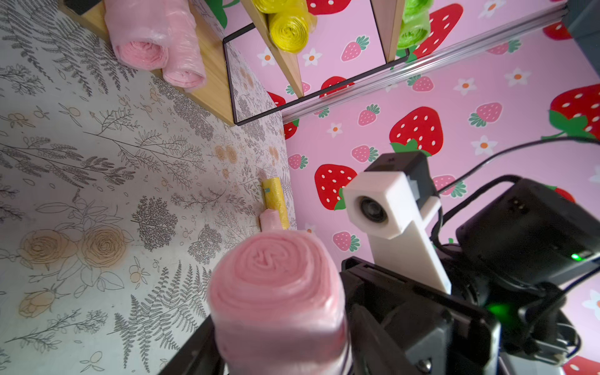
- How far is the pink trash-bag roll @ column 276, row 289 displaced sideways from the gripper fingers in centimetres?
- 0.6 centimetres left.
- Before approaching the pale pink roll @ column 184, row 73, how far must I move horizontally and vertically to be lined up in centimetres?
- 15.2 centimetres left, then 9.7 centimetres up.
- How far must you still advance to be level with the pale pink roll @ column 184, row 73 in centimetres?
- 27.3 centimetres.
- how far up or down should you move the gripper, in its own frame, to line up on the pink trash-bag roll @ column 276, row 289 in centimetres?
- 2.9 centimetres up.
